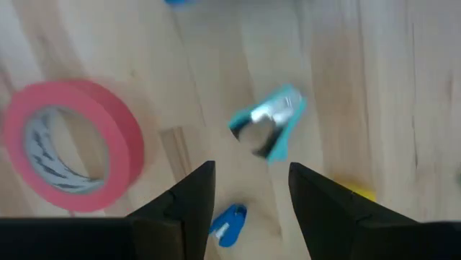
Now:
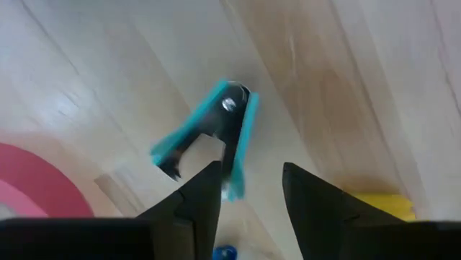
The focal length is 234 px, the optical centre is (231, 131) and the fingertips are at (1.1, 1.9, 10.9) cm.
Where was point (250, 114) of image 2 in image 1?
[300, 110]
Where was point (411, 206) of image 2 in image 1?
[375, 195]
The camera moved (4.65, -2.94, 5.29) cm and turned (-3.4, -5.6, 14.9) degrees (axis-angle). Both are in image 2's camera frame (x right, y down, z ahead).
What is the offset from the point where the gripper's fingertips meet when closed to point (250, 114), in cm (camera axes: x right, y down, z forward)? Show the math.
In image 1: (300, 110)
Lens distortion: small
Corrected for the turn = (300, 110) rotated by (3.4, 5.6, -14.9) degrees = (316, 74)
Shift in x = 316 − 250 = 66 px
Pixels from centre = 316 − 231 = 85 px
Depth = (focal length × move right − pixels from centre × move ahead) ÷ shift = (234 × 4.65 − 85 × 5.29) ÷ 66 = (1088.1 − 449.65) ÷ 66 = 638.45 ÷ 66 = 9.7 cm
Right of the camera = (x − centre x) × depth ÷ focal length = (250 − 231) × 9.7 ÷ 234 = 0.8 cm
Down from the camera = (y − centre y) × depth ÷ focal length = (114 − 131) × 9.7 ÷ 234 = -0.7 cm
Offset = (right, down, depth) − fingertips = (0.8, -0.7, 9.7) − (1.1, 1.9, 10.9) = (-0.3, -2.6, -1.2) cm
Is that point where the fingertips would close? no
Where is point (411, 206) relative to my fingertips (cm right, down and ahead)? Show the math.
In image 1: (375, 195)
Lens distortion: small
Corrected for the turn = (375, 195) rotated by (3.4, 5.6, -14.9) degrees = (418, 140)
Shift in y = 140 − 206 = -66 px
Pixels from centre = 140 − 131 = 9 px
Depth = (focal length × move down − pixels from centre × move ahead) ÷ shift = (234 × (-2.94) − 9 × 5.29) ÷ (-66) = (-687.96 − 47.61) ÷ (-66) = -735.57 ÷ (-66) = 11.1 cm
Right of the camera = (x − centre x) × depth ÷ focal length = (411 − 231) × 11.1 ÷ 234 = 8.5 cm
Down from the camera = (y − centre y) × depth ÷ focal length = (206 − 131) × 11.1 ÷ 234 = 3.6 cm
Offset = (right, down, depth) − fingertips = (8.5, 3.6, 11.1) − (1.1, 1.9, 10.9) = (7.4, 1.7, 0.2) cm
Is that point where the fingertips would close? no
